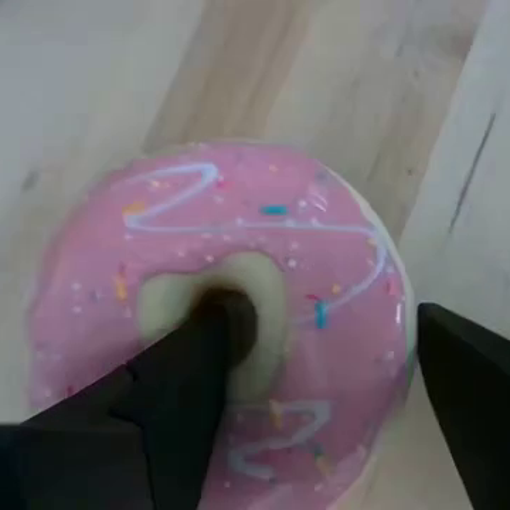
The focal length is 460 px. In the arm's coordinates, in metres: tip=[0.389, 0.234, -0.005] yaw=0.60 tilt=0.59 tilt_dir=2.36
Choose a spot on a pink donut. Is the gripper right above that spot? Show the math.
Pink donut: pixel (224, 313)
Spot straight below the gripper: (335, 331)
Error right in the image: about -0.022 m
Error up in the image: about 0.003 m
Image right, in the arm's axes = (cos(yaw), sin(yaw)) = (cos(0.60), sin(0.60)) = (0.825, 0.565)
Image up, in the arm's axes = (-sin(yaw), cos(yaw)) = (-0.565, 0.825)
Move = error right * image right + error up * image up = -0.022 * (0.825, 0.565) + 0.003 * (-0.565, 0.825) = (-0.020, -0.010) m
Target = tip + move = (0.389, 0.234) + (-0.020, -0.010) = (0.369, 0.224) m
Length of the move = sqrt((-0.020)^2 + (-0.010)^2) = 0.022 m
Lined up (within 0.02 m)? 0.022 >= 0.02, so no
